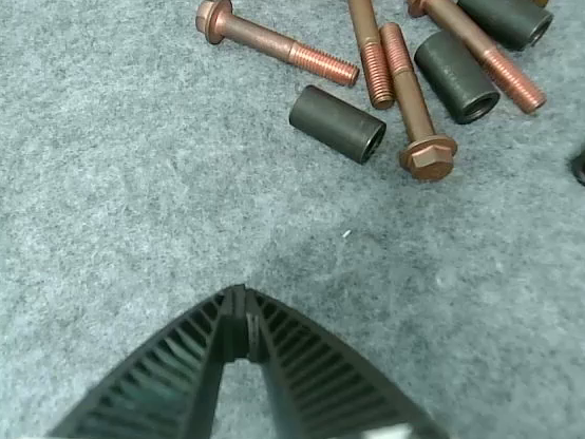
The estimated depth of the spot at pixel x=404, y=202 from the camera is 181mm.
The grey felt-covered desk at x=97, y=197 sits 191mm from the camera.
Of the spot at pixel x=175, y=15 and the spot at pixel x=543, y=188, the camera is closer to the spot at pixel x=543, y=188.
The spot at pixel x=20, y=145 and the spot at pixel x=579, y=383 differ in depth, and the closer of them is the spot at pixel x=579, y=383.
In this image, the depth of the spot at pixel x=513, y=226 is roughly 175mm.
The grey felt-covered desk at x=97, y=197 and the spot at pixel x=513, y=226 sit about 160mm from each other.
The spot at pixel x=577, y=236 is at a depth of 173mm.
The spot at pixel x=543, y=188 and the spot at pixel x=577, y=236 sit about 21mm from each other.
